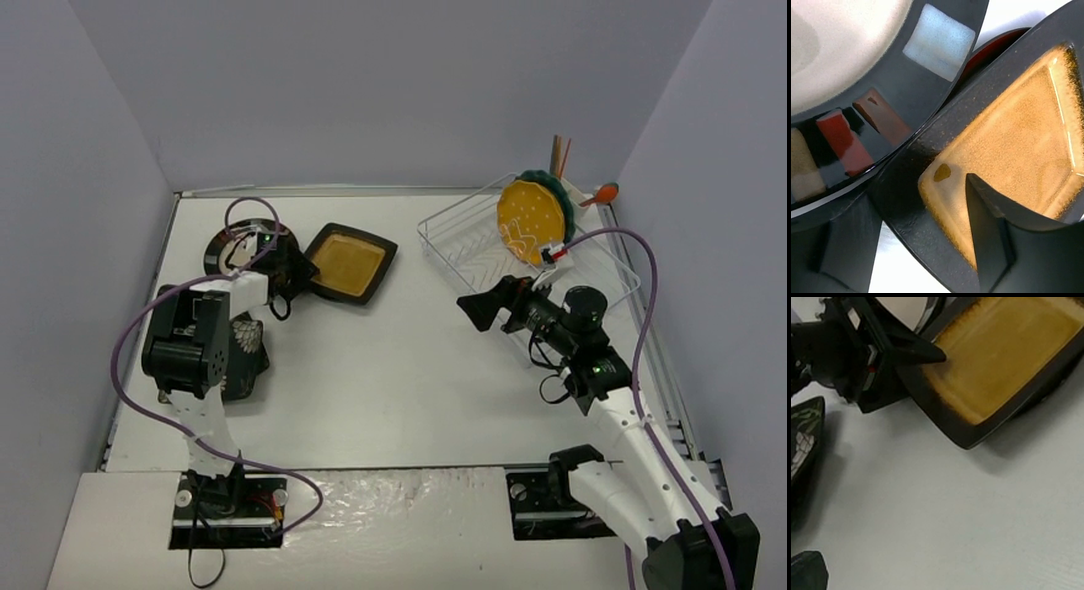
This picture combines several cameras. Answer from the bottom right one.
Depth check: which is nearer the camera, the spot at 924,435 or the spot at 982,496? The spot at 982,496.
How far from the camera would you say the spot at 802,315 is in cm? 55.2 centimetres.
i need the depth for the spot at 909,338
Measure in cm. 51.3 centimetres.
